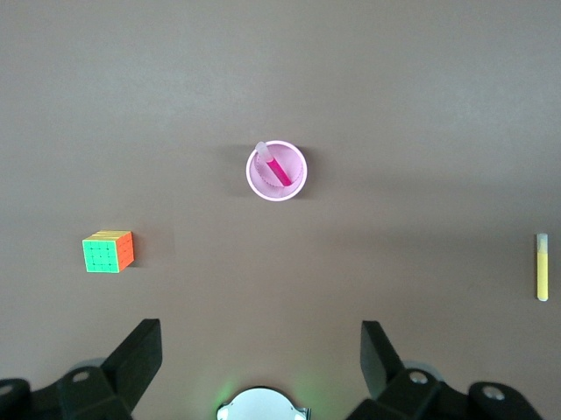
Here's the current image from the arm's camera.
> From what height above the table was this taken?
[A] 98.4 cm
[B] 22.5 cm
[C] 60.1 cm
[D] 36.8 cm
[C] 60.1 cm
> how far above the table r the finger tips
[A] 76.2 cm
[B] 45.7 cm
[B] 45.7 cm
